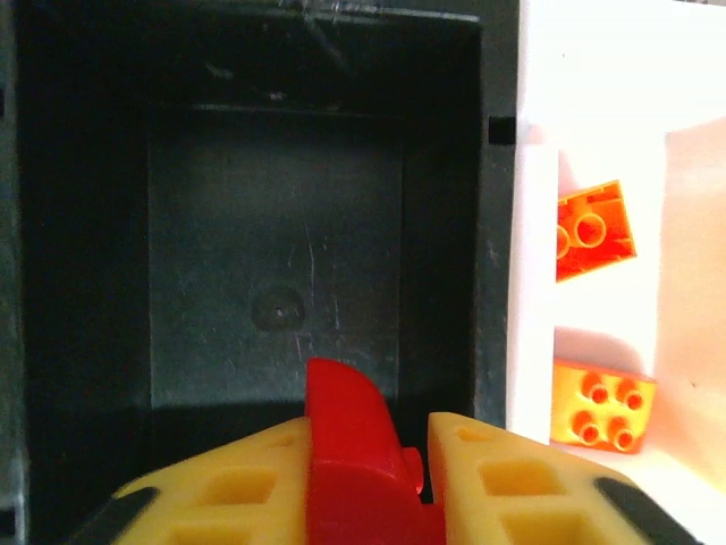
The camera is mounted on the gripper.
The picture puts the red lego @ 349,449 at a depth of 2.8 inches.
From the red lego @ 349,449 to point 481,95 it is 3.3 inches.
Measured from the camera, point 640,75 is 5.2 inches away.
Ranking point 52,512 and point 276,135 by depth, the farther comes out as point 276,135.
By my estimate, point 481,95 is 4.1 inches from the camera.
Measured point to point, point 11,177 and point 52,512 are 3.1 inches apart.
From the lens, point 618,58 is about 4.7 inches away.
